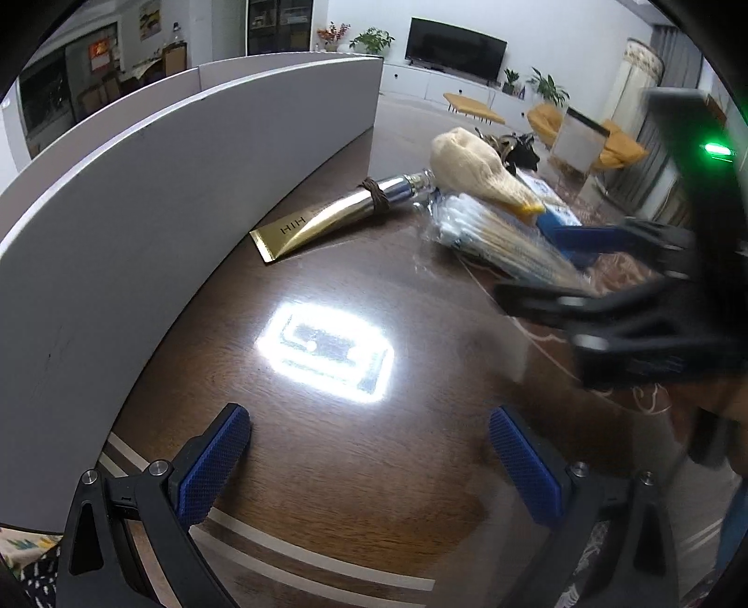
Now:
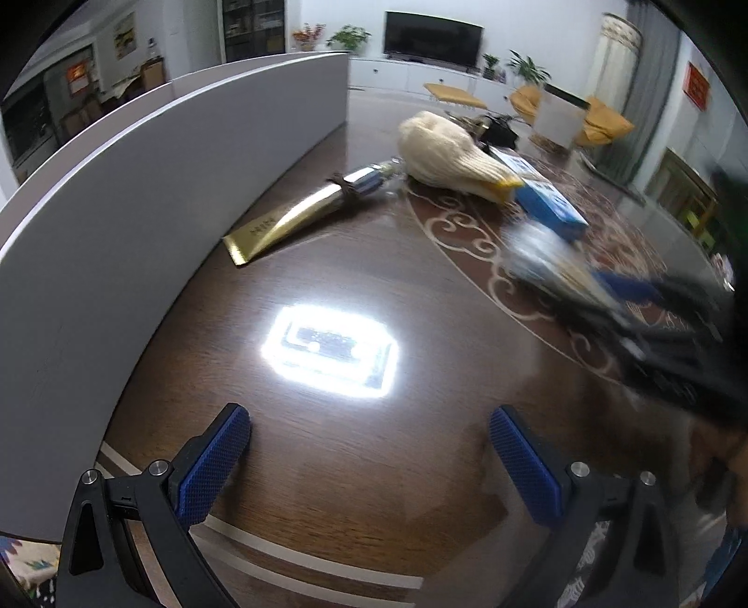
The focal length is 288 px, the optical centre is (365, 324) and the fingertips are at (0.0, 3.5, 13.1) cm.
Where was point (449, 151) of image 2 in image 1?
[478, 170]
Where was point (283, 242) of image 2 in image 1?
[312, 243]
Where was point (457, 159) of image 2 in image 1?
[485, 179]
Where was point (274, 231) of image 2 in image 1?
[304, 231]
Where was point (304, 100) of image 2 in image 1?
[338, 102]
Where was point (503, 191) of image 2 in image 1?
[526, 215]
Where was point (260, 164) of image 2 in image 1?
[291, 162]
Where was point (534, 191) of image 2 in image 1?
[554, 216]
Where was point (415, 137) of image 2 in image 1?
[447, 152]
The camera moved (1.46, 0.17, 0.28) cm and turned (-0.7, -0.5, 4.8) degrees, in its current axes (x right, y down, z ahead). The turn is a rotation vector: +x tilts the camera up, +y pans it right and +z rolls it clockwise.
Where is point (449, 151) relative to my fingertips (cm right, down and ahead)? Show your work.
Match in image 1: (478, 170)
Lens distortion: too large to triangulate
Estimated depth ≈ 17.5 cm
Right of the camera ≈ 6.0 cm
Down from the camera ≈ -12.5 cm
Offset = (right, down, depth) - fingertips = (6.0, -12.5, 17.5) - (0.0, 3.5, 13.1) = (6.0, -16.0, 4.4) cm
Would the fingertips close on that exact spot? no
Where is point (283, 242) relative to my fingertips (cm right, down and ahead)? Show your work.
Match in image 1: (312, 243)
Lens distortion: small
Without the rotation = (312, 243) rotated by (0.7, 0.5, -4.8) degrees = (308, 244)
Shift in x = 308 - 283 = 25 px
Pixels from centre = 308 - 365 = -57 px
Depth = (focal length × move right - pixels from centre × move ahead) / shift = (288 × 1.46 - (-57) × 0.28) / 25 = (420.48 - (-15.96)) / 25 = 436.44 / 25 = 17.5 cm
Right of the camera ≈ -5.3 cm
Down from the camera ≈ -5.3 cm
Offset = (right, down, depth) - fingertips = (-5.3, -5.3, 17.5) - (0.0, 3.5, 13.1) = (-5.3, -8.8, 4.4) cm
Would the fingertips close on that exact spot? no
